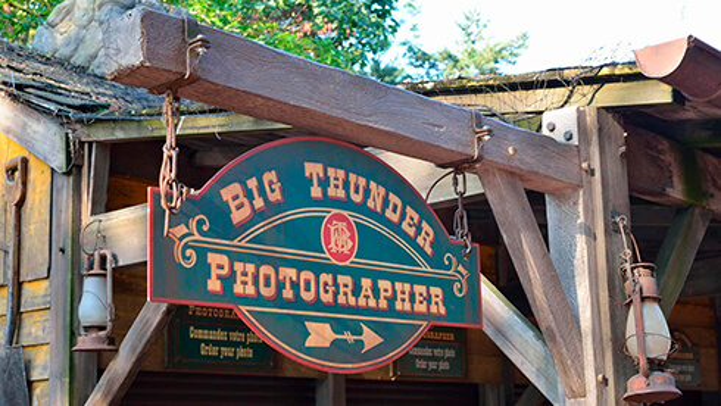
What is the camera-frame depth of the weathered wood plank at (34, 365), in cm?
548.8
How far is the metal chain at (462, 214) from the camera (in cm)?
423.0
